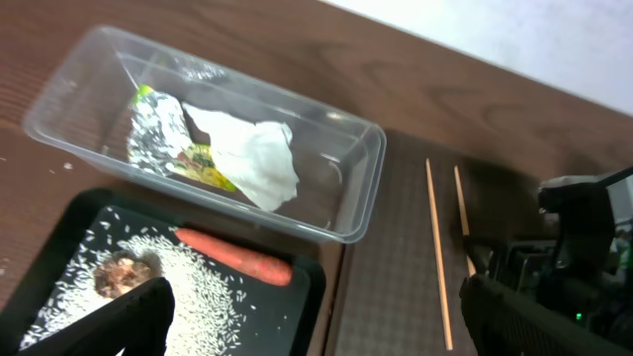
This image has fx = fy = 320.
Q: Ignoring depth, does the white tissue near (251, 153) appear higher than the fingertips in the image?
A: yes
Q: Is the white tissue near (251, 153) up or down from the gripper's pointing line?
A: down
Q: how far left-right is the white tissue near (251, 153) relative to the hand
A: left: 7.9 cm
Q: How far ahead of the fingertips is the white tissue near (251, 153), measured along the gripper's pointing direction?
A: 28.4 cm
